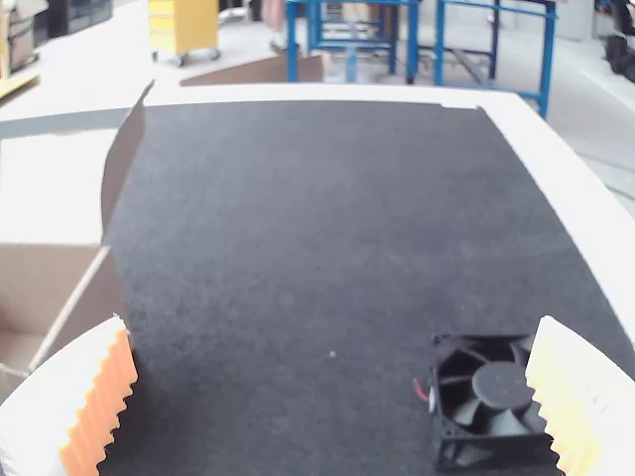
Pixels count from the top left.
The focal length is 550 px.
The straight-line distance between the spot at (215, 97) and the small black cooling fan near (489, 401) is eighty-six centimetres.
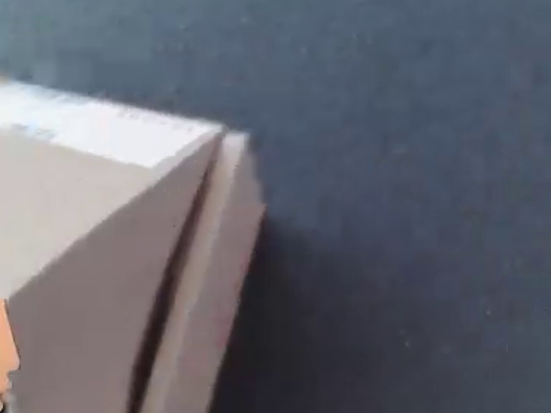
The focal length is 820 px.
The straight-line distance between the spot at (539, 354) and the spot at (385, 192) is nine centimetres.
